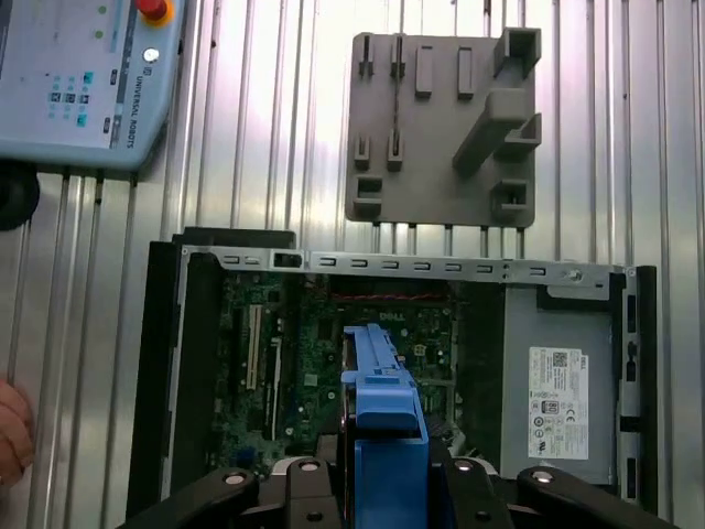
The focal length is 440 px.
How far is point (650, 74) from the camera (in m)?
0.50
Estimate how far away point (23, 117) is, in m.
0.48
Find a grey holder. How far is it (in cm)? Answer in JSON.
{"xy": [444, 138], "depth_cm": 48.7}
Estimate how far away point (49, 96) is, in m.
0.48
